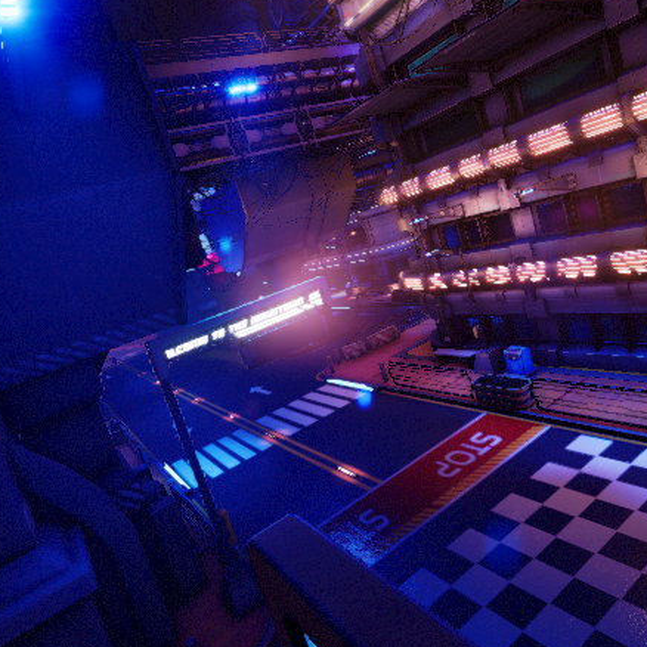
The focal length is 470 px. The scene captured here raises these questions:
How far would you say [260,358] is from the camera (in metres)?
12.5

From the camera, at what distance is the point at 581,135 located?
16064mm

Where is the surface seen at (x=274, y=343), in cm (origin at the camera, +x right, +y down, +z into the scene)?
(-139, 53, 1271)

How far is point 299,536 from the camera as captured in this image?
2.21m

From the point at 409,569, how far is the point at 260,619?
12.8 ft

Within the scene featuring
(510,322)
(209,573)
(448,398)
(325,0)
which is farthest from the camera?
(325,0)

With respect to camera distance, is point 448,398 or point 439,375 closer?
point 448,398

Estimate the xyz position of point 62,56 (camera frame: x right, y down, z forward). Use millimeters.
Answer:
(-5032, -5125, 8541)

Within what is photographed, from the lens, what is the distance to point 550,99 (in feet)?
58.9

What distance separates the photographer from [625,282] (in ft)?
57.8

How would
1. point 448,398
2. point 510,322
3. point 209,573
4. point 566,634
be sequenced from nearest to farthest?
point 566,634 → point 209,573 → point 448,398 → point 510,322

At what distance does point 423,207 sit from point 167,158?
16259 mm

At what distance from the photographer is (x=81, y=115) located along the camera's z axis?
874 cm

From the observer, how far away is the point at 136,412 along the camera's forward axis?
1340 inches

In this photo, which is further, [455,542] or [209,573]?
[209,573]

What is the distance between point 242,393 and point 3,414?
2028 cm

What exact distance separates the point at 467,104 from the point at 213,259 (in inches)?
1075

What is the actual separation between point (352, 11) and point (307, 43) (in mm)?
21014

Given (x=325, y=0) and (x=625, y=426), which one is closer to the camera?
(x=625, y=426)

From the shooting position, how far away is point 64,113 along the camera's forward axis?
857 centimetres

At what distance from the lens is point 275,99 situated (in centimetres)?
2973

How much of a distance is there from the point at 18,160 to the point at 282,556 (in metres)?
9.09

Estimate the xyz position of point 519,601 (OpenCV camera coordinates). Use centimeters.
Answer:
(409, 590, 1061)
